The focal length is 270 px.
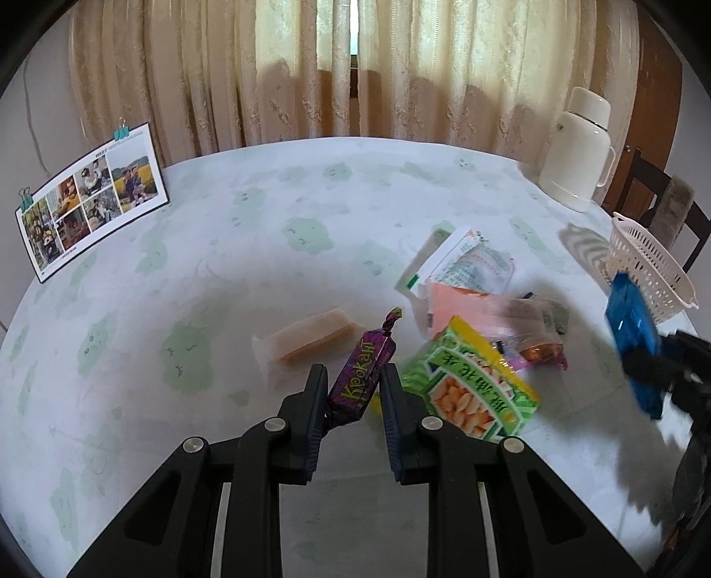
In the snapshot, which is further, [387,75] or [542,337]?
[387,75]

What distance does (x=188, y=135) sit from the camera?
2.152 feet

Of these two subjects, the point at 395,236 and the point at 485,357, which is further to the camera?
the point at 395,236

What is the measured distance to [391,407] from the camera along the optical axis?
0.304 ft

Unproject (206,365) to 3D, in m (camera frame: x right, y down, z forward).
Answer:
(-0.104, 0.045, 0.170)

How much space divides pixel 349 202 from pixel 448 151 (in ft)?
0.862

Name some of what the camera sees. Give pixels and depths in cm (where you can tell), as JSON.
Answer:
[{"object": "round table", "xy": [222, 249], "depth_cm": 25.3}, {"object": "photo calendar", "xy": [89, 195]}, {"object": "chair", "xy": [658, 190]}, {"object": "pink packet", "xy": [480, 307], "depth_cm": 18.7}, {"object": "green peanut bag", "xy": [471, 391], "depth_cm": 14.8}, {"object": "white sachet", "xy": [462, 262], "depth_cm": 21.8}]

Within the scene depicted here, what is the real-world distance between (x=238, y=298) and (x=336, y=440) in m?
0.137

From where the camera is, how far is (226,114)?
0.628 m

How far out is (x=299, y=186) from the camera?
0.342 metres

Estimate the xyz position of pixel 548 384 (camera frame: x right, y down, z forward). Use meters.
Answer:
(0.147, 0.063, 0.162)

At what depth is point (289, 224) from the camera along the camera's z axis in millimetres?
281

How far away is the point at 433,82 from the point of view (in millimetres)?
671

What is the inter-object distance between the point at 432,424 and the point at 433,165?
0.448 metres

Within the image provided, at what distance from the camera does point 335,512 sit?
11.4 cm

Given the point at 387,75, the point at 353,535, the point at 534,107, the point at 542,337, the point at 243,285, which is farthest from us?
the point at 534,107

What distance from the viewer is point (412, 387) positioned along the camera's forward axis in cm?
15.0

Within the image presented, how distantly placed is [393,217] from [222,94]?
0.743 m
